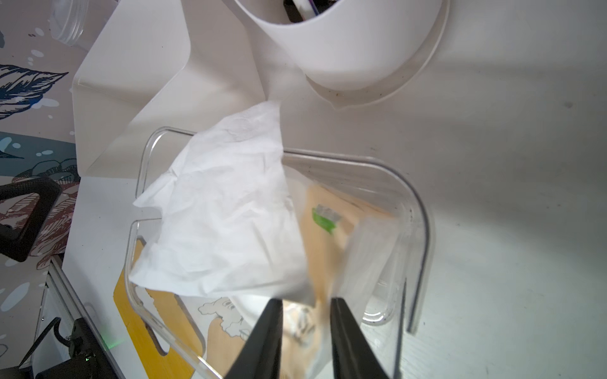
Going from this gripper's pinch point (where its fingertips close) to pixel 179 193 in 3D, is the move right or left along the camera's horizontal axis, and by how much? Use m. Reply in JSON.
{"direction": "left", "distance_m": 0.065}

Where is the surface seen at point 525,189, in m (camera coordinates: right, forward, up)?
(0.143, 0.138, -0.001)

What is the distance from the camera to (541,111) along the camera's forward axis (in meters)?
0.136

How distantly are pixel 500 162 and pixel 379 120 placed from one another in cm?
8.7

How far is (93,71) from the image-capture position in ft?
0.844

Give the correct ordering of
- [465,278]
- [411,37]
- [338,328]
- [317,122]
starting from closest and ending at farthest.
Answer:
[338,328] < [411,37] < [465,278] < [317,122]

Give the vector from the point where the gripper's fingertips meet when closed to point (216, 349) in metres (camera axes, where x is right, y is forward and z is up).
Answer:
(-0.104, 0.152, -0.126)

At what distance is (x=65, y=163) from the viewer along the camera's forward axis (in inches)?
19.39

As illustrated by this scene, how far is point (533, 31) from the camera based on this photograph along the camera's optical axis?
14.0 centimetres

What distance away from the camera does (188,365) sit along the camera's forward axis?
27.4 centimetres

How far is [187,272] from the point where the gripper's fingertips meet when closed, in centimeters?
5.6

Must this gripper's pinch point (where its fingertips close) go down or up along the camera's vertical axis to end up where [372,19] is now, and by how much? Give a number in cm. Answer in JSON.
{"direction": "up", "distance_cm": 12.5}

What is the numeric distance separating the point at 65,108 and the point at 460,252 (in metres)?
0.737

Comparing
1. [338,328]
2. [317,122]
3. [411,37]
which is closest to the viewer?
[338,328]

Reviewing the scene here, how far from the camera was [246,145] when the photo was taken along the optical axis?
0.098 meters

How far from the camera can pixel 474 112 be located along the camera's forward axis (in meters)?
0.152

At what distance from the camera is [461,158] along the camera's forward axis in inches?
6.07

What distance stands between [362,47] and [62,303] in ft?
2.432

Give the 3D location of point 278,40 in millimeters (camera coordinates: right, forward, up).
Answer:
(-15, 121, 78)

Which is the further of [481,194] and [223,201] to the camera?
[481,194]

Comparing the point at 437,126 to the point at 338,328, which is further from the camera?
the point at 437,126

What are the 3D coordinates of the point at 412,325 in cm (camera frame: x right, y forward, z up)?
(8.3, 16.2, -9.8)

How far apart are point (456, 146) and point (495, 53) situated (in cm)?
6.4

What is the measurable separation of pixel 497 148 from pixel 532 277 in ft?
0.261

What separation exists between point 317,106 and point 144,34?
0.216 m

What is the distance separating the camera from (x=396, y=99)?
17.7 centimetres
